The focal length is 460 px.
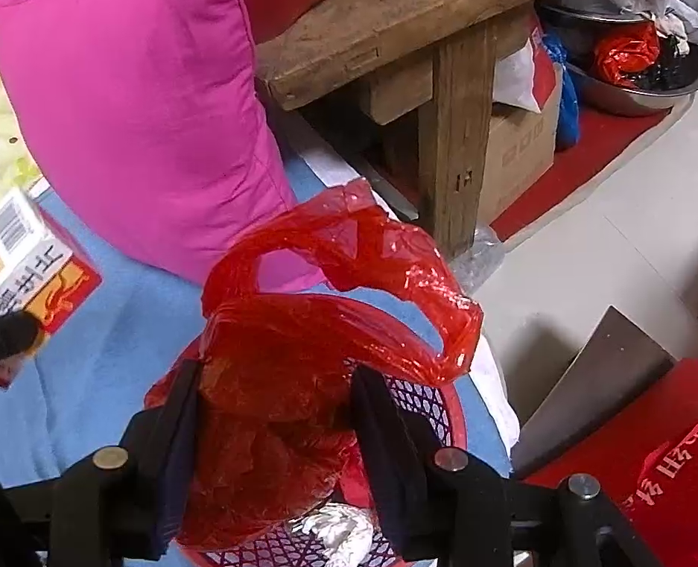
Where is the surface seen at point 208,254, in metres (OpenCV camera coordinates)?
(-0.123, -0.025, 0.391)

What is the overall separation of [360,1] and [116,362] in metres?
0.491

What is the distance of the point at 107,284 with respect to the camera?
22.24 inches

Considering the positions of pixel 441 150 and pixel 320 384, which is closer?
pixel 320 384

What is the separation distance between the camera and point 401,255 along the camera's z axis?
0.420ft

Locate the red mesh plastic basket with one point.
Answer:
[452, 411]

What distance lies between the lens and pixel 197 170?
314 mm

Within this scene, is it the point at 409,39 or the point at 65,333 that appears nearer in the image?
the point at 409,39

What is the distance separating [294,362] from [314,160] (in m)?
0.570

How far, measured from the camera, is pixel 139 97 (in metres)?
0.267

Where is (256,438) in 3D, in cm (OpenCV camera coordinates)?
(-2.0, 3.6, 10.0)

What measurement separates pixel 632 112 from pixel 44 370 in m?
1.386

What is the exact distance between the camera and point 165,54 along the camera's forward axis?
0.237 m

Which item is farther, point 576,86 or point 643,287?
point 576,86

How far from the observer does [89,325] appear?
540 mm

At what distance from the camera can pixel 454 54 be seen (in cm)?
44.1

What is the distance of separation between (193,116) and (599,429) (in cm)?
61.7

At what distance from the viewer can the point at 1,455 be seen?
0.480m
